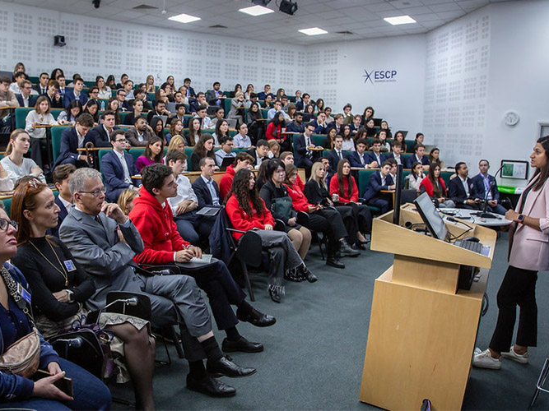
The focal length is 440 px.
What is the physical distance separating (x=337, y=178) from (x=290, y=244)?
2.23m

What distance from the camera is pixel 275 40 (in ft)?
47.4

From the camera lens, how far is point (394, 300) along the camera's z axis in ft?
7.35

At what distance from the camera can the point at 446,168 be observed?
29.6ft

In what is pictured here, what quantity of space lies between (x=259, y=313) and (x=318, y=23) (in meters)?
10.3

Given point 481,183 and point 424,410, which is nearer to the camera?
point 424,410

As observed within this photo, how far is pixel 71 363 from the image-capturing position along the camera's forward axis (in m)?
1.90

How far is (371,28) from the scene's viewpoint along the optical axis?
11.9 m

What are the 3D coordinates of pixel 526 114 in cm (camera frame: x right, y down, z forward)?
(480, -173, 829)

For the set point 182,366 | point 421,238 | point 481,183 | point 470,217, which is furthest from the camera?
point 481,183

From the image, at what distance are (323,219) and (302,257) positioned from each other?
683 mm

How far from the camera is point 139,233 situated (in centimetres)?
290

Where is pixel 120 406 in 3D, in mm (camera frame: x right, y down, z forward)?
(-807, 1056, 2312)

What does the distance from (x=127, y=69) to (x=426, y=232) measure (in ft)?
38.7

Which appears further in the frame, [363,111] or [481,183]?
[363,111]

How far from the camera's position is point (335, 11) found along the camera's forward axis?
1040 cm

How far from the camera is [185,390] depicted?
2.51m

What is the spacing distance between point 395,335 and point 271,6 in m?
9.55

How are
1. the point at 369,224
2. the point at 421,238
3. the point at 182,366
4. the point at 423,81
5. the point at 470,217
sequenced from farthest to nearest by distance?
the point at 423,81 > the point at 369,224 > the point at 470,217 > the point at 182,366 > the point at 421,238

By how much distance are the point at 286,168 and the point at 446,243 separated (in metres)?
3.48

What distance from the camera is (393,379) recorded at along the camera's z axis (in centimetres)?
227

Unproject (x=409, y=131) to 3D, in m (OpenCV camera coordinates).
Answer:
(3.85, -2.10, 12.45)

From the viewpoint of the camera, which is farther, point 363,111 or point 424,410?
point 363,111
